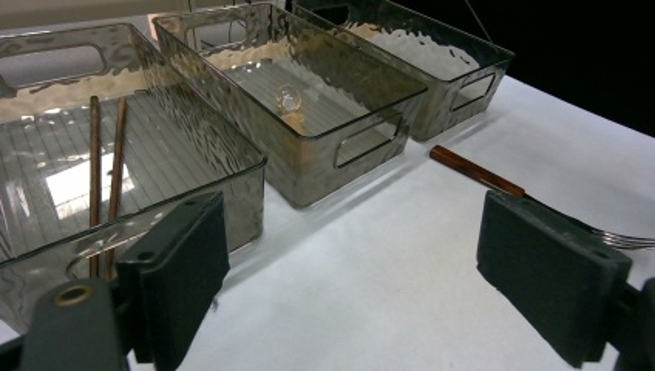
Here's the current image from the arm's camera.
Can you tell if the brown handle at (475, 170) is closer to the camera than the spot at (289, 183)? no
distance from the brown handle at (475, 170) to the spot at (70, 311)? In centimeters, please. Just about 34.6 centimeters.
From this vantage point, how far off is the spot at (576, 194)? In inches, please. 13.7 inches or so.
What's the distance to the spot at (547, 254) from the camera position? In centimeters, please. Roughly 7.2 centimeters.
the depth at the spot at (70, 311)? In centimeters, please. About 5.6 centimeters from the camera.
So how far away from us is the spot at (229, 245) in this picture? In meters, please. Estimated at 0.239 meters.
